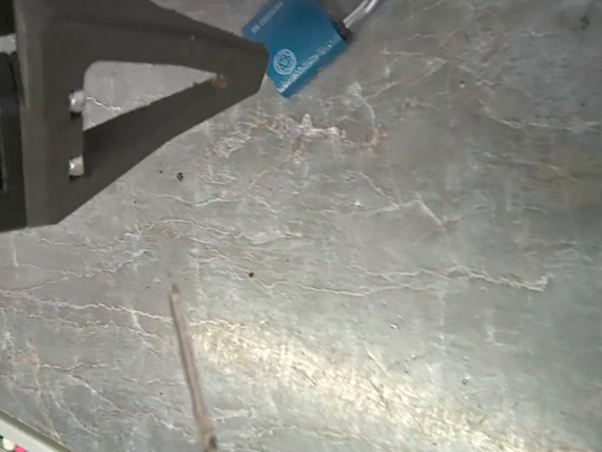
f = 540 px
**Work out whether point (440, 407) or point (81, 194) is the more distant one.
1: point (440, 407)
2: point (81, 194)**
1

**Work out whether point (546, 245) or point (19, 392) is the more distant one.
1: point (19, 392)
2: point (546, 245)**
1

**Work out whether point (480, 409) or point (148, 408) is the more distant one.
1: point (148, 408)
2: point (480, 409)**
1

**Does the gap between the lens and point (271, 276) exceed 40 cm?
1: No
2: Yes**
1

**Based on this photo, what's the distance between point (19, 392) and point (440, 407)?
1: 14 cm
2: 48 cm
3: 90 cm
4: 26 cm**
4

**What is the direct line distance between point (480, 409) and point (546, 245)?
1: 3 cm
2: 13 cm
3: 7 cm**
3

